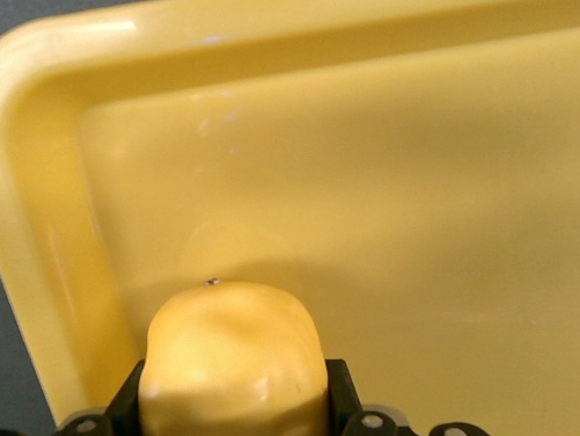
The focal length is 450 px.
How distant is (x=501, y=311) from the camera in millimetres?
187

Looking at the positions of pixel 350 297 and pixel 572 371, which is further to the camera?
pixel 572 371

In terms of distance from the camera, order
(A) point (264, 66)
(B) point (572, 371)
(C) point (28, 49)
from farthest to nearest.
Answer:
(B) point (572, 371) → (A) point (264, 66) → (C) point (28, 49)

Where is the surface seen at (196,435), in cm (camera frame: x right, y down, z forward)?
(-2.7, 6.3, 12.6)

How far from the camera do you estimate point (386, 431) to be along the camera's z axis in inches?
4.32

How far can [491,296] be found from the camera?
0.185 metres

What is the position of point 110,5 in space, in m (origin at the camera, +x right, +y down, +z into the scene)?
(-0.057, -0.068, 0.142)

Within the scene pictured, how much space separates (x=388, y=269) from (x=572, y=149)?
8.1cm

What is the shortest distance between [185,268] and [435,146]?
0.336 ft

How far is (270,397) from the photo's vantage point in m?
0.127

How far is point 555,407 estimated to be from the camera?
203 mm

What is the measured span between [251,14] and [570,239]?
0.149 m

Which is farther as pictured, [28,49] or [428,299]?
[428,299]

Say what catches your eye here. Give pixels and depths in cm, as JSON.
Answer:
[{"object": "potato", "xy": [229, 377], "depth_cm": 12.7}]

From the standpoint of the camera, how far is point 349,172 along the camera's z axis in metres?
0.165

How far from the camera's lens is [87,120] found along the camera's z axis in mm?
149

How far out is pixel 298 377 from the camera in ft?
0.433

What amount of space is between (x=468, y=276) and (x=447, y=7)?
0.328 feet
